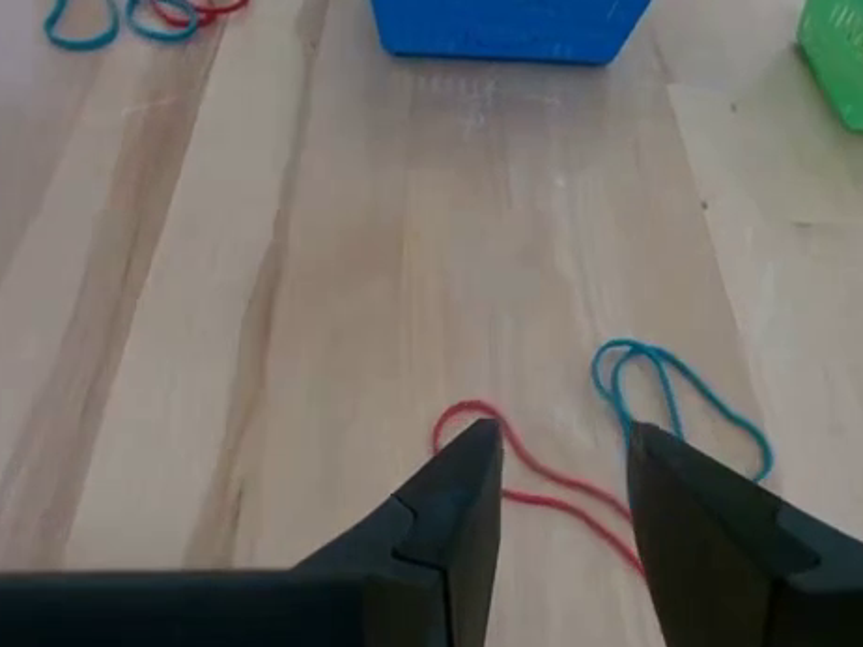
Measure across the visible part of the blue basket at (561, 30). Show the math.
Real size ≈ 12.6 cm
Edges: (380, 32), (628, 32)
Apparent size = 628 - 380 = 248 px
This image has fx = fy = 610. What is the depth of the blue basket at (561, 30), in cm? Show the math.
Distance from the camera = focal length * real size / apparent size = 610 * 12.6 / 248 = 31.0 cm
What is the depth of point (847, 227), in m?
0.301
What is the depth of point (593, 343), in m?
0.241
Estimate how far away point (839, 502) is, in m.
0.222
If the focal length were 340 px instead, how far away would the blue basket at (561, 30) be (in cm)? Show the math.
Distance from the camera = focal length * real size / apparent size = 340 * 12.6 / 248 = 17.3 cm
